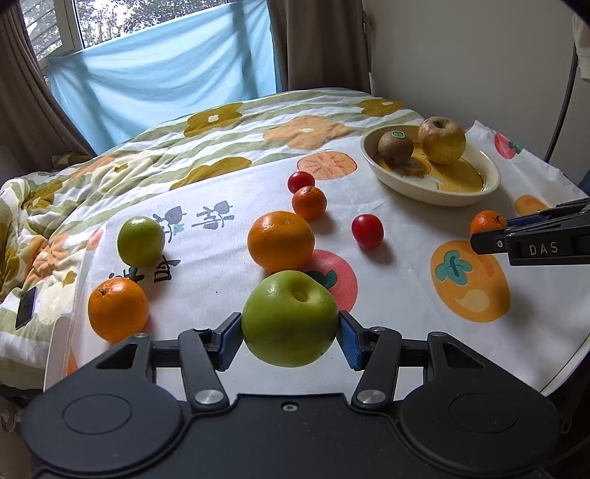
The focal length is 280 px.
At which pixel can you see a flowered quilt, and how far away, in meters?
[111,166], 0.884 meters

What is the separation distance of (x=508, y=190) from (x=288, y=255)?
34.5 cm

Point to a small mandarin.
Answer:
[309, 203]

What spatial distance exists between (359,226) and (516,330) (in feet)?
0.59

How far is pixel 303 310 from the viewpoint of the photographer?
0.12 meters

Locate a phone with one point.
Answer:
[27,308]

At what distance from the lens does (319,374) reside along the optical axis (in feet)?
0.60

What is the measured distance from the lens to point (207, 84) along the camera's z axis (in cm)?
128.8

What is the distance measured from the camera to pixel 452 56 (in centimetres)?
72.0

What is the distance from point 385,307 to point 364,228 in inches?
3.00

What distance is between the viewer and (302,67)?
124.1 cm

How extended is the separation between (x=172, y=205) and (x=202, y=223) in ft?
0.24

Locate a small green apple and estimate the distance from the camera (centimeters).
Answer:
[141, 241], 25.2 centimeters

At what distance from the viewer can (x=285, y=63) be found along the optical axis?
1255 mm

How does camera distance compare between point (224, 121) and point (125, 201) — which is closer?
point (125, 201)

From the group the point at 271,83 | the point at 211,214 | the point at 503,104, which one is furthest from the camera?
the point at 271,83

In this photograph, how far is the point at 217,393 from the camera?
63 millimetres

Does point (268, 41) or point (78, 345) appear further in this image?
point (268, 41)

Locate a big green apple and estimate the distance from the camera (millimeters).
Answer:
[290,319], 121 millimeters

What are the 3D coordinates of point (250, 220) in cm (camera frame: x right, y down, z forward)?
(-4.5, -4.0, 30.6)

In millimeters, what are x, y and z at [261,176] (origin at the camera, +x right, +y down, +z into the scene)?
(-40, -109, 368)

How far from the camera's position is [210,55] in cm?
117.8
